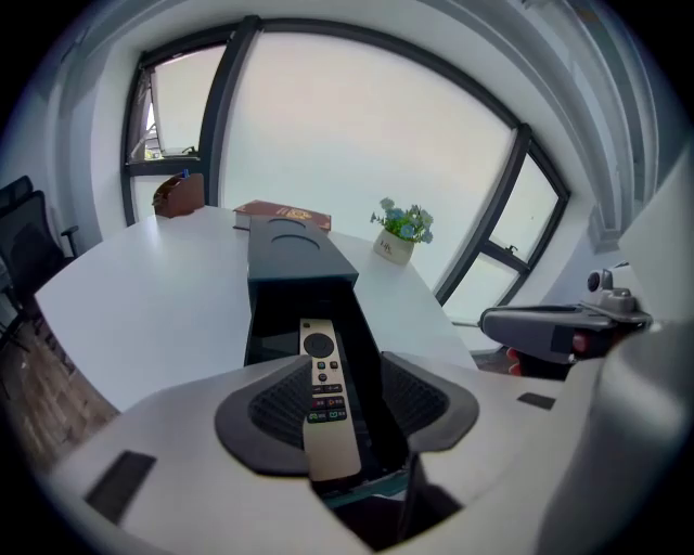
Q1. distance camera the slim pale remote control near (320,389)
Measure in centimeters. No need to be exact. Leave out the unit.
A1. 13

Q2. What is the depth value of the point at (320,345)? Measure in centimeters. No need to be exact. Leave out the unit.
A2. 17

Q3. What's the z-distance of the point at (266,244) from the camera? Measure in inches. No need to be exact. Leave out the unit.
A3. 9

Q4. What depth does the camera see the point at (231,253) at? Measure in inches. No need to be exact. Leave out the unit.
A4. 12

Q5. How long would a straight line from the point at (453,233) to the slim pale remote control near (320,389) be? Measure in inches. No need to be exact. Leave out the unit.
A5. 46

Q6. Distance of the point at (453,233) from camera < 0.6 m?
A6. no

